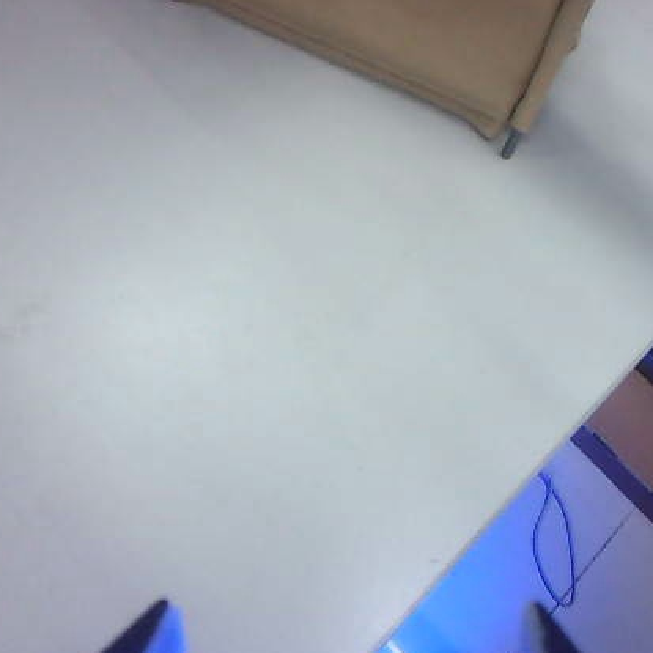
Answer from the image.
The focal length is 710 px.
jaw tips to the calendar at x=391, y=10 forward along the gripper's axis	272 millimetres.
gripper line to the calendar at x=391, y=10, vertical (wrist cam)	Up: 49 millimetres.
